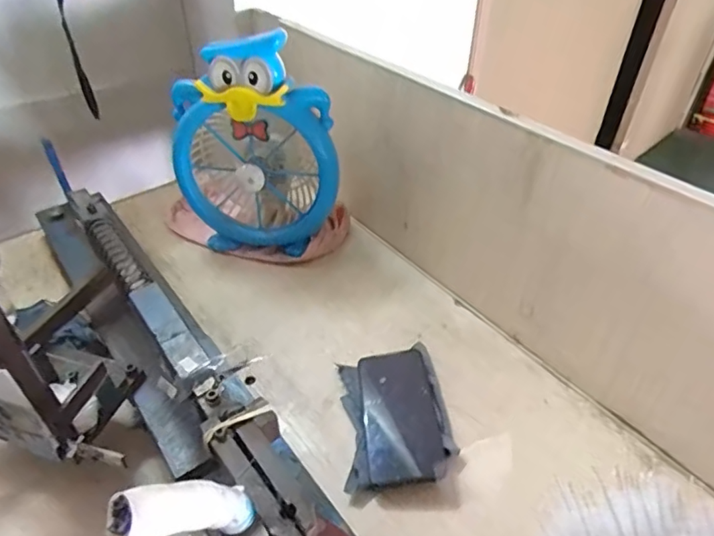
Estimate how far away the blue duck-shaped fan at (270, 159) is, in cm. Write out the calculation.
Endpoints: (277, 27), (277, 263)
Physical span ≈ 33.3 cm
Span in the image = 263 - 27 = 236 px
Focal length ≈ 540 px
Distance from the camera = focal length * physical span / span in the image = 540 * 33.3 / 236 = 76.2 cm
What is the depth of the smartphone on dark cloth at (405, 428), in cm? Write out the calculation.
Endpoints: (383, 353), (406, 484)
Physical span ≈ 14.4 cm
Span in the image = sqrt((406 - 383)^2 + (484 - 353)^2) = 133 px
Distance from the camera = focal length * physical span / span in the image = 540 * 14.4 / 133 = 58.5 cm
